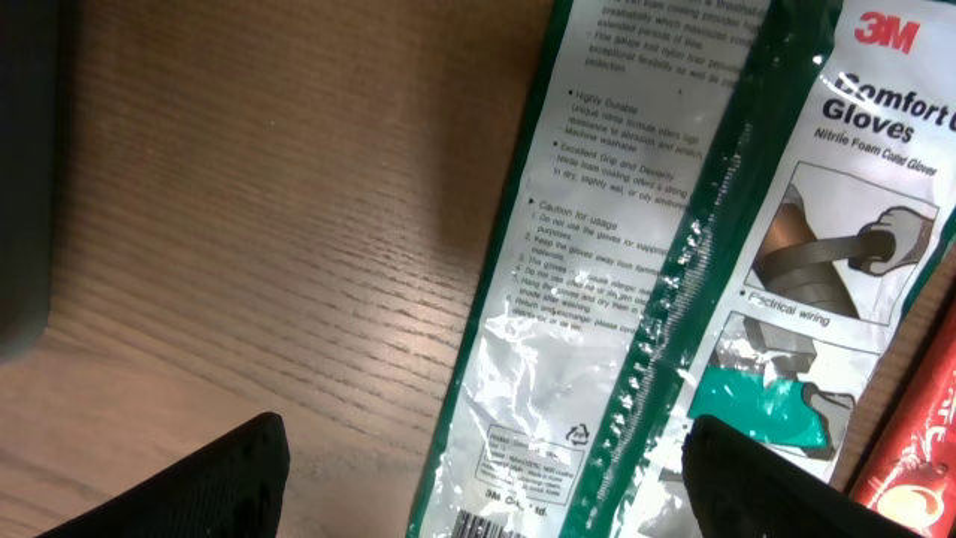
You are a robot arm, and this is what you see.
Is the separation between the package near x=722, y=236 and the tool tip below 23 centimetres? Yes or no?
yes

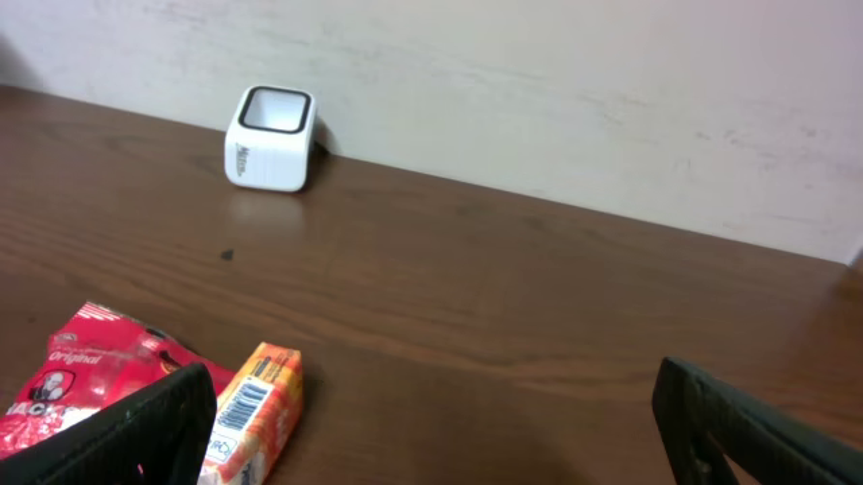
Is the separation between the package near x=259, y=411 and the tool tip below 10 centimetres? Yes or no?
no

